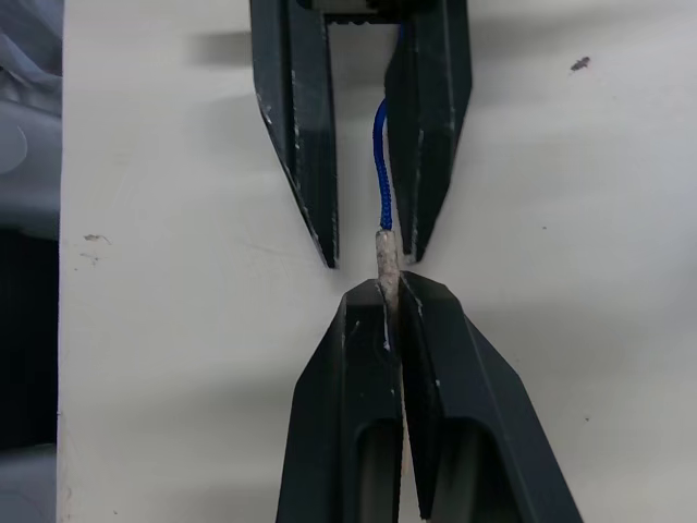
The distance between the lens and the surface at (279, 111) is 0.092 m.
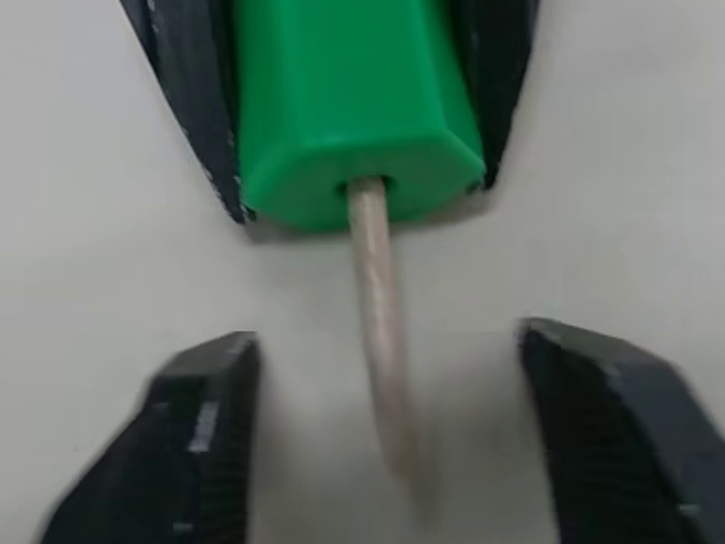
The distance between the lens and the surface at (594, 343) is 0.087 m.
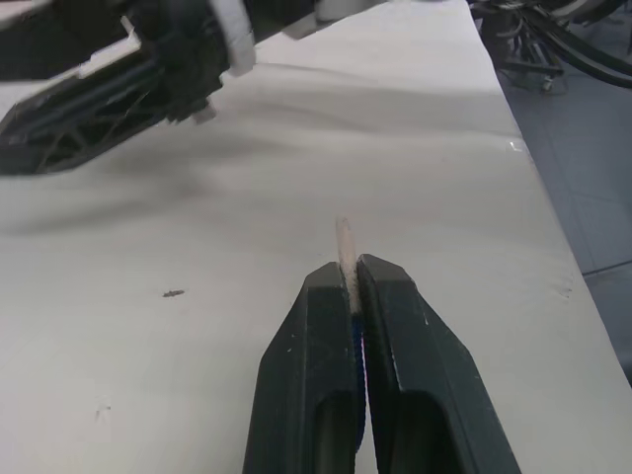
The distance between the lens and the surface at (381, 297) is 0.073 m.
